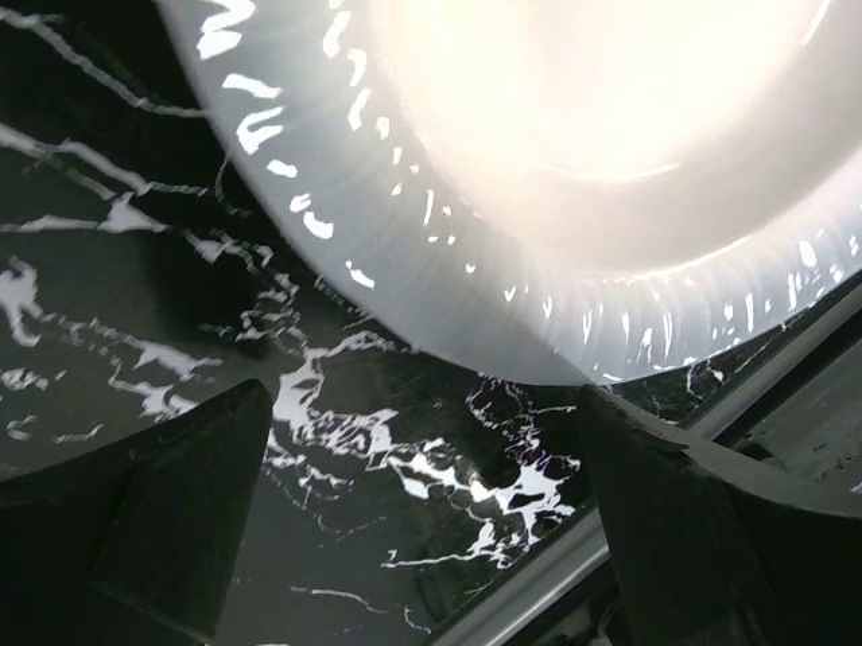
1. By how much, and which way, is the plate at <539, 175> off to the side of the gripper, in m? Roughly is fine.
0.03 metres to the right
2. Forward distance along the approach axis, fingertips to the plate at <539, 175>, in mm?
roughly 40 millimetres
